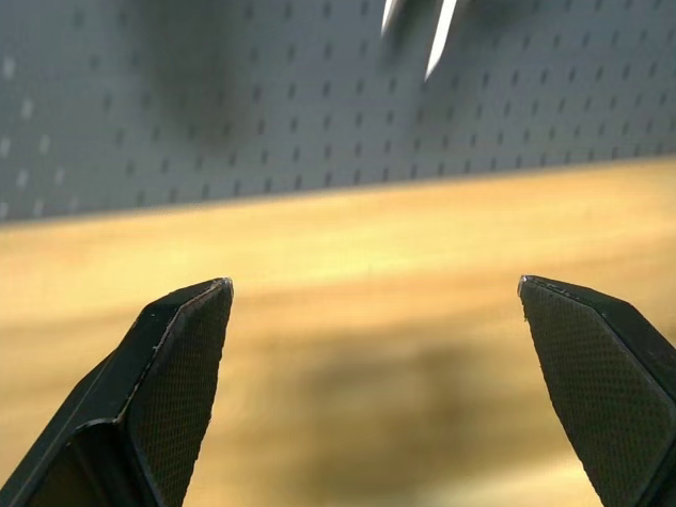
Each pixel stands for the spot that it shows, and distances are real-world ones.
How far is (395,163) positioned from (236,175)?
13.6 cm

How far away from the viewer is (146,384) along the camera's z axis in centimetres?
6.3

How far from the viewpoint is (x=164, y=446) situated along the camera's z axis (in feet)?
0.22

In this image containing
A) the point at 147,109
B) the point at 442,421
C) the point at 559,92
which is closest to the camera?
the point at 442,421

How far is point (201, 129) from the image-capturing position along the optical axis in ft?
1.05

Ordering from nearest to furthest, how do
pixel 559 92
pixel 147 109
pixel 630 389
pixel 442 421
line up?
pixel 630 389
pixel 442 421
pixel 147 109
pixel 559 92

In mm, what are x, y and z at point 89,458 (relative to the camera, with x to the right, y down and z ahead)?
(-34, 28, 56)

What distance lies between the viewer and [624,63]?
1.143 ft

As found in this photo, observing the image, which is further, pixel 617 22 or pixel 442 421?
pixel 617 22

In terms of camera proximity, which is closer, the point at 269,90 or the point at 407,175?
the point at 269,90

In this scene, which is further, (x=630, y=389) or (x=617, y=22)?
(x=617, y=22)

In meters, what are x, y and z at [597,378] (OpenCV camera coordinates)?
(0.047, 0.023, 0.075)

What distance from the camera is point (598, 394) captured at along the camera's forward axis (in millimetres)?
75

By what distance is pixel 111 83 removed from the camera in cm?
28.9

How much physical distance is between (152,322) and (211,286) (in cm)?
2.2

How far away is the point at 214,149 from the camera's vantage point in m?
0.33

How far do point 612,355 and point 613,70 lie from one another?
37.8 cm

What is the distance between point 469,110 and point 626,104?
155 millimetres

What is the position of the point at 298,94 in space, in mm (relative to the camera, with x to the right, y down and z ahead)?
(-30, -119, 313)

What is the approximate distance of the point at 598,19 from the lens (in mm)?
320

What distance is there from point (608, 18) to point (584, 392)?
0.36 meters

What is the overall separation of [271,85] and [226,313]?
0.809 feet

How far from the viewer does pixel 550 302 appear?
0.09 meters
